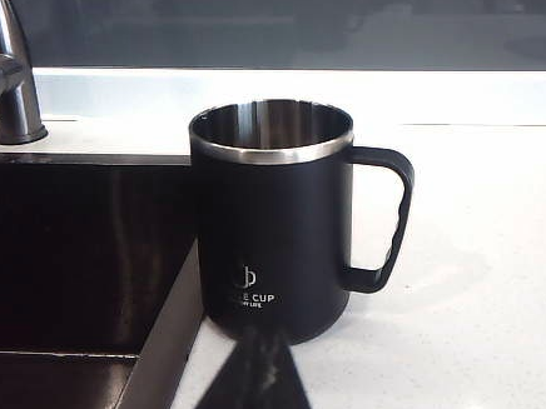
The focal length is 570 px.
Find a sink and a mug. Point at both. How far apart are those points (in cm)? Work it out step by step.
Sink: pixel (26, 260), depth ≈ 53.0 cm
Mug: pixel (272, 223), depth ≈ 25.6 cm
Offset across the image ≈ 26.2 cm
Depth offset = 53.0 − 25.6 = 27.4 cm
Straight-line distance = √(offset across the image² + depth offset²) = √(26.2² + 27.4²) = 37.9 cm
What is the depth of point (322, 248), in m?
0.269
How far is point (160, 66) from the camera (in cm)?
63.7
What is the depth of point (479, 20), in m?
0.615
